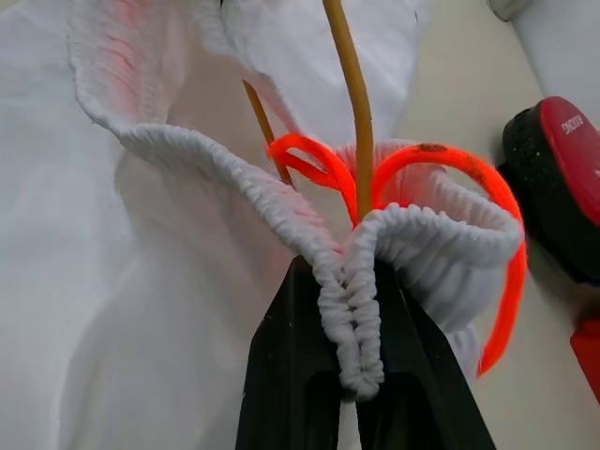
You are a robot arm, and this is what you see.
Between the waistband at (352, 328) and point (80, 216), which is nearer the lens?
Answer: Closer: the waistband at (352, 328)
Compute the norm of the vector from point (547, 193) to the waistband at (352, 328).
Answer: ~368 millimeters
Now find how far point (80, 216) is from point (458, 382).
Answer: Looks like 183 millimeters.
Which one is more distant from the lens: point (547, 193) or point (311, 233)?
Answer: Farther: point (547, 193)
